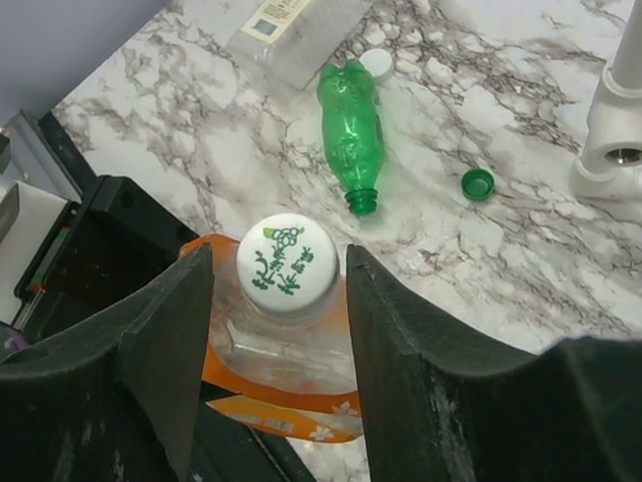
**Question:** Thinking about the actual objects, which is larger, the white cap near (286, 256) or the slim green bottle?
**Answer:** the slim green bottle

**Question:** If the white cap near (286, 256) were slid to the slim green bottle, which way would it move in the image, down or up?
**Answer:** up

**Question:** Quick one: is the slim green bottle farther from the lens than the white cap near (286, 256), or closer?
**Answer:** farther

